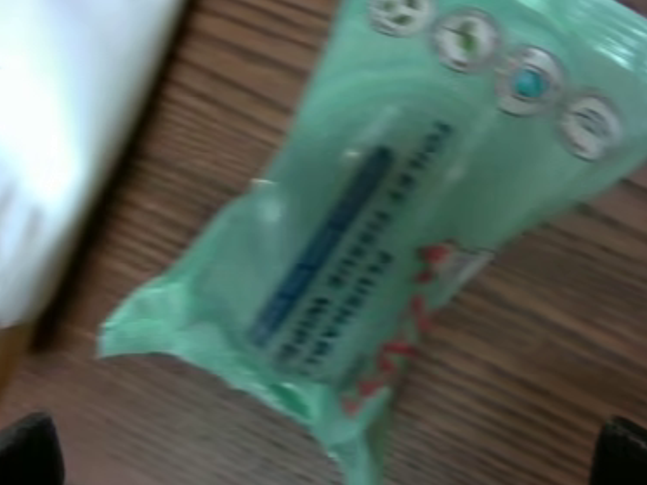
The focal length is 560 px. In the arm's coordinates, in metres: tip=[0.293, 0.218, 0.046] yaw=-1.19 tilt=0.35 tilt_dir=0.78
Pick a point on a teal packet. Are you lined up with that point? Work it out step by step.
Teal packet: pixel (498, 92)
Where the gripper would land: (338, 394)
Error right in the picture ≈ 0.031 m
Error up in the picture ≈ 0.062 m
Picture right, in the arm's axes = (cos(yaw), sin(yaw)) = (cos(-1.19), sin(-1.19)) = (0.372, -0.928)
Picture up, in the arm's axes = (-sin(yaw), cos(yaw)) = (0.928, 0.372)
Move = error right × picture right + error up × picture up = 0.031 × (0.372, -0.928) + 0.062 × (0.928, 0.372) = (0.069, -0.006) m
New position = tip + move = (0.293, 0.218) + (0.069, -0.006) = (0.362, 0.212) m
Distance to move = √(0.069² + (-0.006)²) = 0.069 m
Lined up (within 0.02 m)? 0.069 ≥ 0.02, so no
